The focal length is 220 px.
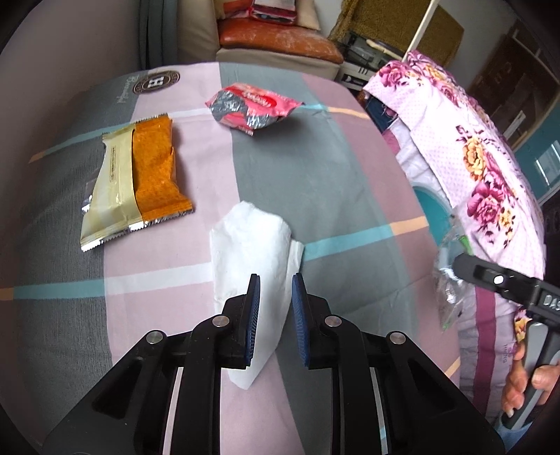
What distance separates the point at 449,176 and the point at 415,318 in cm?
46.7

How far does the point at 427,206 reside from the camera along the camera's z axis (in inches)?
16.19

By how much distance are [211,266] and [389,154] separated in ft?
0.970

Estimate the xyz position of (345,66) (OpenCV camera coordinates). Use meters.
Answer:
(0.473, -1.065, 1.068)

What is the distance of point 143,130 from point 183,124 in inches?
2.31

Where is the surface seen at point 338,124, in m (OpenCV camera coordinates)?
(0.095, -0.153, 0.281)

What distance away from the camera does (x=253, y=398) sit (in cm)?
12.4

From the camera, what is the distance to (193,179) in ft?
0.631

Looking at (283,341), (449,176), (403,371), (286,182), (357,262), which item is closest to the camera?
(403,371)

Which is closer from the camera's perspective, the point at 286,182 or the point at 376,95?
the point at 286,182

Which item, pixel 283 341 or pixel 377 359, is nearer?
pixel 377 359

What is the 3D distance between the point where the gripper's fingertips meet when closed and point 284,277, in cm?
4.1

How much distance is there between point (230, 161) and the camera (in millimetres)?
210

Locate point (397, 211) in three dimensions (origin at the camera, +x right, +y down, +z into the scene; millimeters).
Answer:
(152, -20, 233)

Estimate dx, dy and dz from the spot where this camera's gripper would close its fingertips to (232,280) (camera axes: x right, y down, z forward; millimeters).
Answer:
(-31, 6, 31)

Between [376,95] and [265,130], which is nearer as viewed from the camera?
[265,130]

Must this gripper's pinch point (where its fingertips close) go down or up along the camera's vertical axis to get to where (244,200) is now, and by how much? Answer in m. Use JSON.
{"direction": "up", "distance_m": 0.061}

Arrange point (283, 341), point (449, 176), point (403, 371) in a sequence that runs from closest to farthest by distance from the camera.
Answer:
point (403, 371)
point (283, 341)
point (449, 176)

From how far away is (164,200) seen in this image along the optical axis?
160mm

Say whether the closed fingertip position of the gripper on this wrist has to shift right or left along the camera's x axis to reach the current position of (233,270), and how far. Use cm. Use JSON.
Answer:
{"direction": "left", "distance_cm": 3.1}

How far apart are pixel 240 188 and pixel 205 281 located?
9.2cm

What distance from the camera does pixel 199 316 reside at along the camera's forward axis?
14.4 centimetres

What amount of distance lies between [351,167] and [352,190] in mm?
37

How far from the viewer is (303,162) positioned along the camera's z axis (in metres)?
0.230

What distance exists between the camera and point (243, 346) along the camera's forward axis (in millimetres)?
70

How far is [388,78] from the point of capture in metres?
0.557

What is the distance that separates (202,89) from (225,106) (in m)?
0.117
